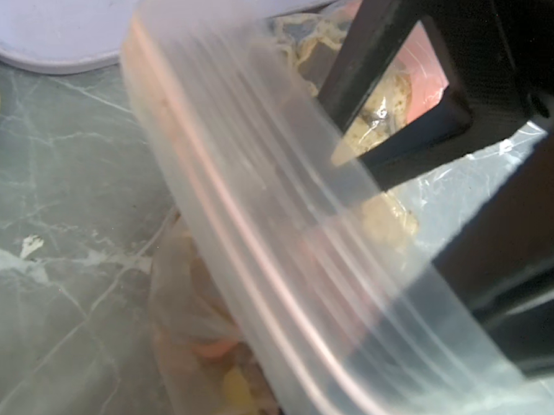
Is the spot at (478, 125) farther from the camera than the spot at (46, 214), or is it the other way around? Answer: spot at (46, 214)
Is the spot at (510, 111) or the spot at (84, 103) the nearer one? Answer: spot at (510, 111)
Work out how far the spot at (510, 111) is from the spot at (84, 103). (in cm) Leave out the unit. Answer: 15.9
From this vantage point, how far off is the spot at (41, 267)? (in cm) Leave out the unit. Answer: 15.5
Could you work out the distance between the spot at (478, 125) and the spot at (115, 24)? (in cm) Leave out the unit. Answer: 15.9
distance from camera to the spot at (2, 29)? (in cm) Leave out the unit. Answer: 17.1
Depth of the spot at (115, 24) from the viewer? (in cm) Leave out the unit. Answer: 18.6
